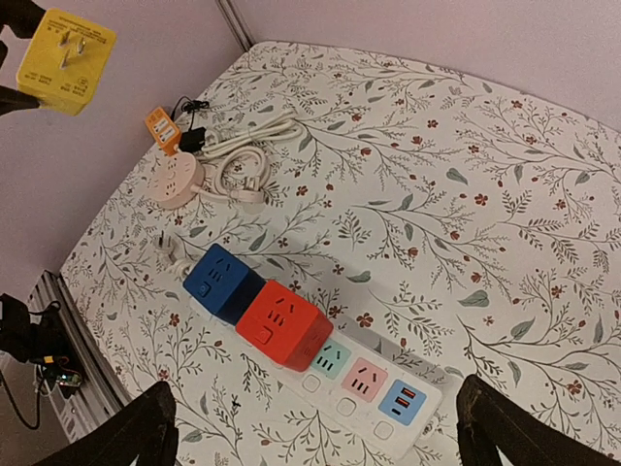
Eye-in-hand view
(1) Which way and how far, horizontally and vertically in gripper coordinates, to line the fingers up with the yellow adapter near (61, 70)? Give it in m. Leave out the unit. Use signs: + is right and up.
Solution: [-0.17, 0.12]
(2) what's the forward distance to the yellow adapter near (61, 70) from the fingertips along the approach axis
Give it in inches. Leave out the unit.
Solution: 5
